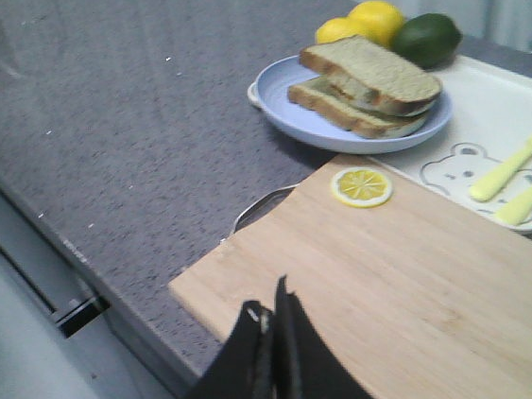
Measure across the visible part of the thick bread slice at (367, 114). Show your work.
True span: about 15.2 cm
Edge pixels: (288, 88), (414, 130)
Span in pixels = sqrt((414 - 288)^2 + (130 - 88)^2) = 133 px
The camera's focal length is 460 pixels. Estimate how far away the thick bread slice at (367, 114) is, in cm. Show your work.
Depth = focal length * true span / span in pixels = 460 * 15.2 / 133 = 52.6 cm
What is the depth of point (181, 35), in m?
0.755
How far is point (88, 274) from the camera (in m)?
0.424
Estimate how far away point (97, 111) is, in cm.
59.9
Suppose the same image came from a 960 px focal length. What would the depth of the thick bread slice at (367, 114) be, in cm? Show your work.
Depth = focal length * true span / span in pixels = 960 * 15.2 / 133 = 109.7 cm
